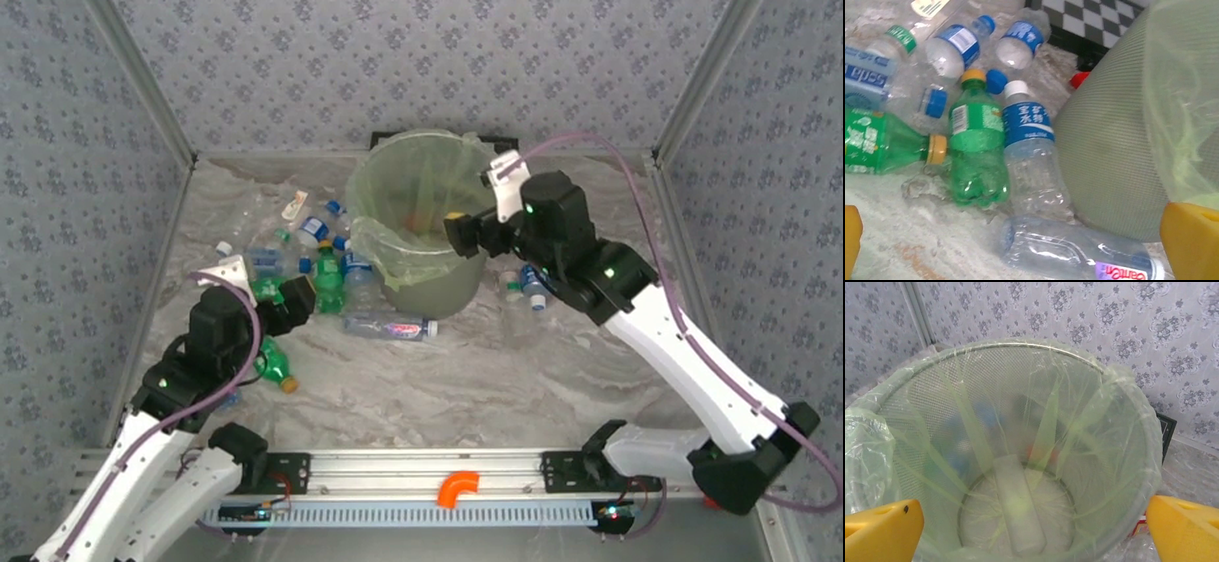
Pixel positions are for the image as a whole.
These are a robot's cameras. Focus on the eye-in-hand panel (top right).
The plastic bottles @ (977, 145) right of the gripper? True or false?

False

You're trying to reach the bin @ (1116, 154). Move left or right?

Easy: right.

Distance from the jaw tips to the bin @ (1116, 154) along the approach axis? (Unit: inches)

6.5 in more.

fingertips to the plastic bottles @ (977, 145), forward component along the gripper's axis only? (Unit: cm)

Approximately 19.0 cm.

